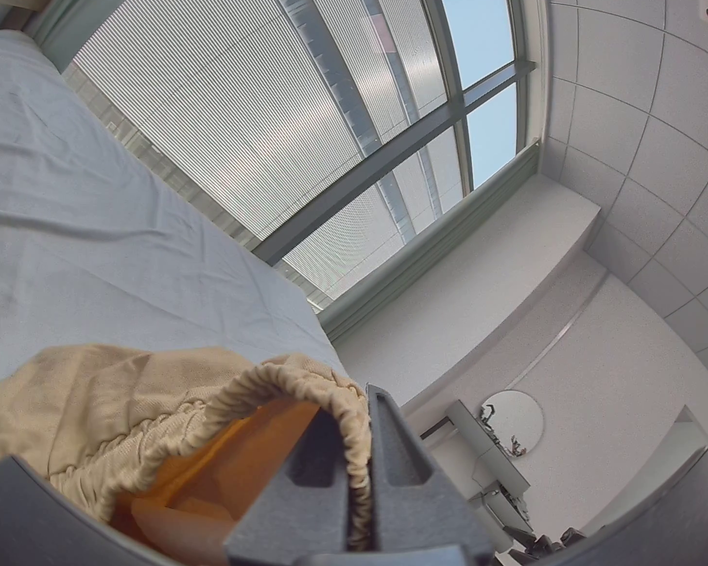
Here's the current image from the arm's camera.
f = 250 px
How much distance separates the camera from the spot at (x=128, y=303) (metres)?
0.39

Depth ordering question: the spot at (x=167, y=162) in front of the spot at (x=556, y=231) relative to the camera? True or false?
true

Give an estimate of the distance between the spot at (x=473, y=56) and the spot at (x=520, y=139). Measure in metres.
1.13

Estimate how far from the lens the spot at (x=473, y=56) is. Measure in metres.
1.23

